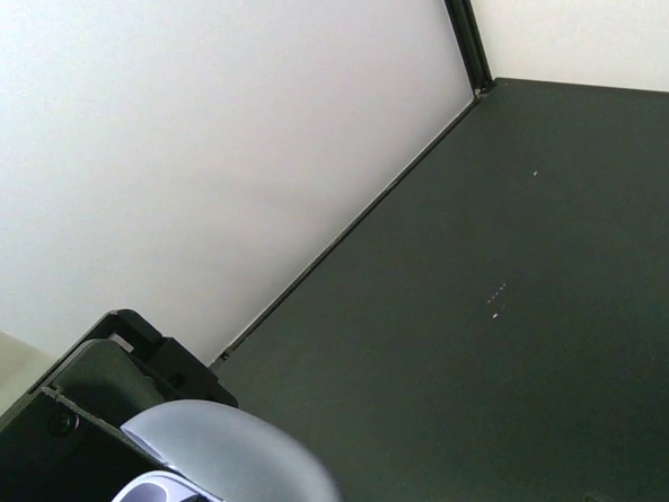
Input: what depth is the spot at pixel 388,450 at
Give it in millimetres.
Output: approximately 466 mm
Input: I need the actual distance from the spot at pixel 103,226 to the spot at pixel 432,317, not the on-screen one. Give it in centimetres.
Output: approximately 39.8 cm
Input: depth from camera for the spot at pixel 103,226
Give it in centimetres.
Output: approximately 59.8 cm
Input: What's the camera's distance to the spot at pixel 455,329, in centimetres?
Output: approximately 52.1 cm
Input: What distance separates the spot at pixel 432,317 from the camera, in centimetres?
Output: approximately 54.6 cm
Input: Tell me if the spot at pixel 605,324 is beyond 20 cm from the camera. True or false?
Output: true
